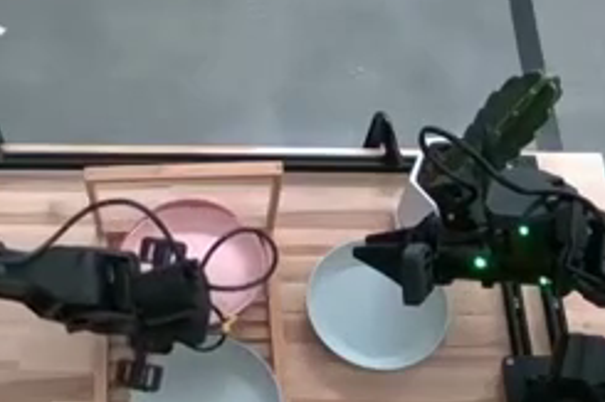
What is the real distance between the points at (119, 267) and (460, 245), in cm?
34.6
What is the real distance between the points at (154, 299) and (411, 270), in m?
0.257
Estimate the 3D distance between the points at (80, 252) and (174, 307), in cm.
11.1
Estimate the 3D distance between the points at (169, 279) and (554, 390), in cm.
48.4
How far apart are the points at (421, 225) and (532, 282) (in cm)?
13.5
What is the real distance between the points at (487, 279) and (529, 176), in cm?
12.1
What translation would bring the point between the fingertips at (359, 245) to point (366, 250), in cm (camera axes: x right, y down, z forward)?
0.1, 0.7, -3.1
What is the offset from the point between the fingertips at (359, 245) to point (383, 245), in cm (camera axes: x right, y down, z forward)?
1.5, 0.3, -5.0
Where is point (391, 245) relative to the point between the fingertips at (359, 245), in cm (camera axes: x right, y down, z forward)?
2.1, 0.3, -5.7
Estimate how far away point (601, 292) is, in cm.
71.4
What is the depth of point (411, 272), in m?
0.751
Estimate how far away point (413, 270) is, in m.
0.749
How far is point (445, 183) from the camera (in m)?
0.767
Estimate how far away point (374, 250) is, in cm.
83.4
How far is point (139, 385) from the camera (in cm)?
93.2
